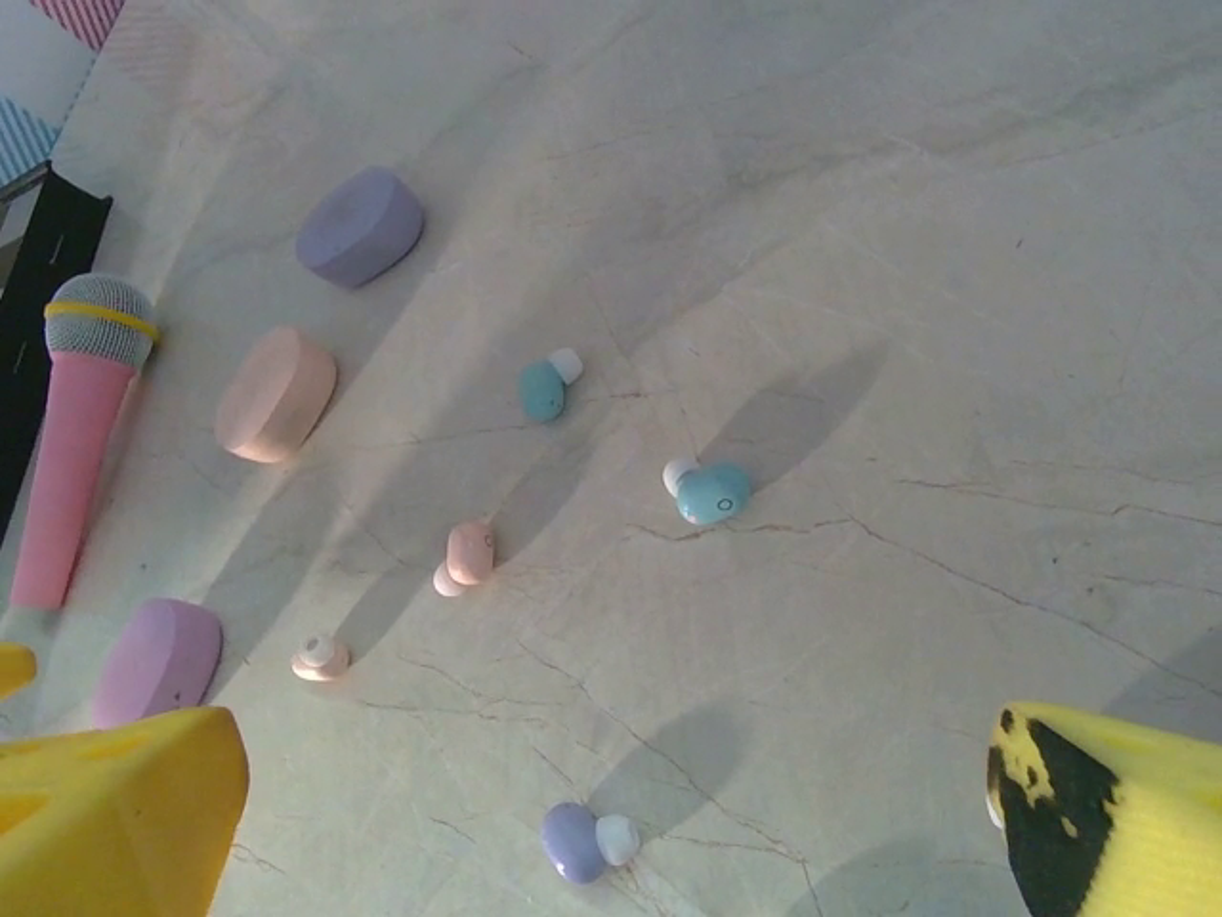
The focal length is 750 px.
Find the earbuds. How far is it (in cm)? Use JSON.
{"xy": [466, 554], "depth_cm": 24.9}
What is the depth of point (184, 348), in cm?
41.0
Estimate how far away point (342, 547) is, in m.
0.30
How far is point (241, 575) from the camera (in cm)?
32.3
